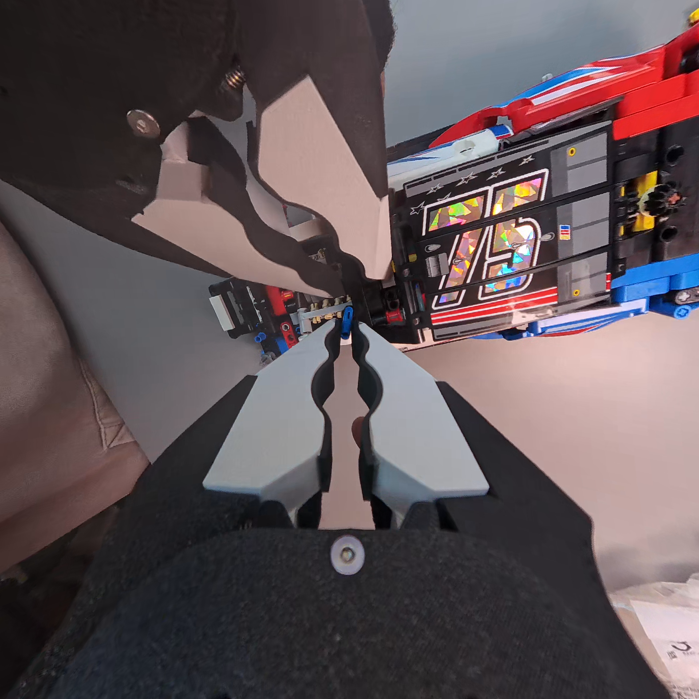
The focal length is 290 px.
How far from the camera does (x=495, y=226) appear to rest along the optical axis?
121mm

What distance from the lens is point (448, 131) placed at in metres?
0.141

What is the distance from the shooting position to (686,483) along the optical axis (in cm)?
23.2

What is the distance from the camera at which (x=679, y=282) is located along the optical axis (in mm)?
132

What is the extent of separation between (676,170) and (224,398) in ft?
0.623

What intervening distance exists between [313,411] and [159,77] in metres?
0.078

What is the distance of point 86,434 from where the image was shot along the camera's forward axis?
25.5 cm

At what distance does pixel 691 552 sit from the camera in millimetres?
256

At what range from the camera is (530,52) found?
0.500 feet

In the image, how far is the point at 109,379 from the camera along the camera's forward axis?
264 millimetres

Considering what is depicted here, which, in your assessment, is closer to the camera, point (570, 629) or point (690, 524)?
point (570, 629)

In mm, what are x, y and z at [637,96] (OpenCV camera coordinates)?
(108, -95, 110)

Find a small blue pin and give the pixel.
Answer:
(347, 316)

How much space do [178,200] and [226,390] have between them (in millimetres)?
194

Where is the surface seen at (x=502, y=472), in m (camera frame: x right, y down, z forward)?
(0.035, 0.028, 0.067)

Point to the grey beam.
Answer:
(317, 315)

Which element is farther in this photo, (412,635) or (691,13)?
(691,13)

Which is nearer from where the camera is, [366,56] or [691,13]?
[366,56]
